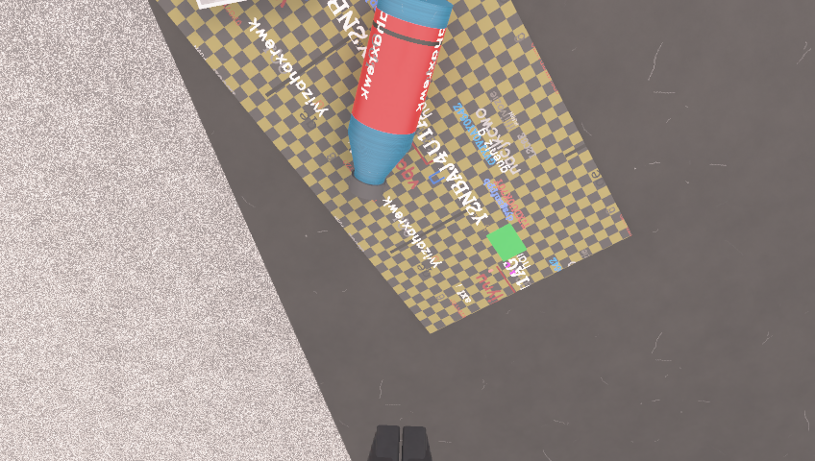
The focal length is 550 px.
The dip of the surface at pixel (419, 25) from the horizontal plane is 11 deg.
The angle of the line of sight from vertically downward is 31 deg.
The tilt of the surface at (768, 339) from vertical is 90 deg.
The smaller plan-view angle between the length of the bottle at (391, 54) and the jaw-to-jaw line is 76 deg.
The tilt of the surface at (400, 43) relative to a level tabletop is 10 deg.
